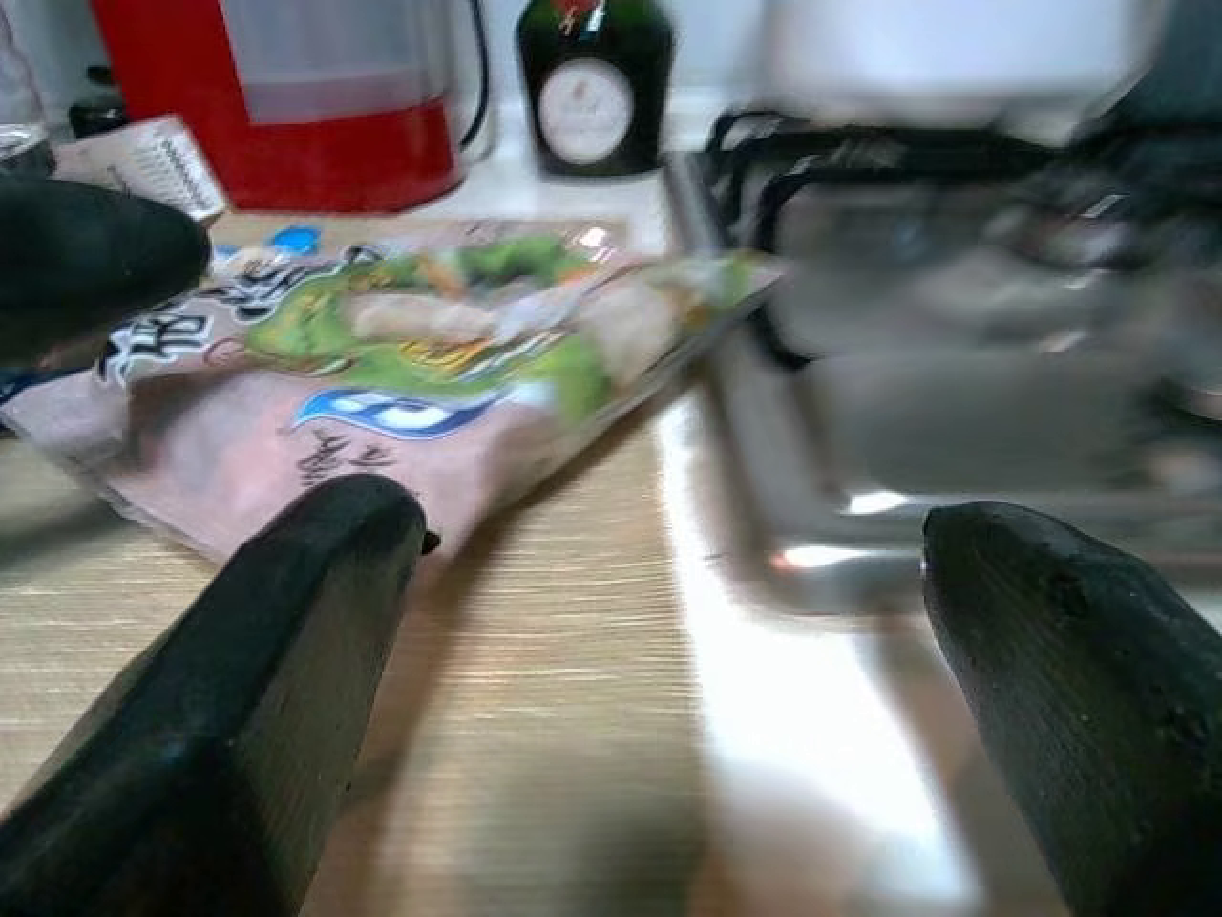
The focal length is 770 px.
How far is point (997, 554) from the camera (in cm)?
8.4
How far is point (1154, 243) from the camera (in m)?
0.250
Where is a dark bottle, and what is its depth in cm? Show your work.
Pixel: (596, 56)
Edge pixels: (527, 87), (667, 87)
Apparent size = 667 - 527 = 140 px
True size ~ 8.5 cm
Distance = focal length * true size / apparent size = 770 * 8.5 / 140 = 46.8 cm
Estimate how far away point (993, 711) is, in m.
0.085
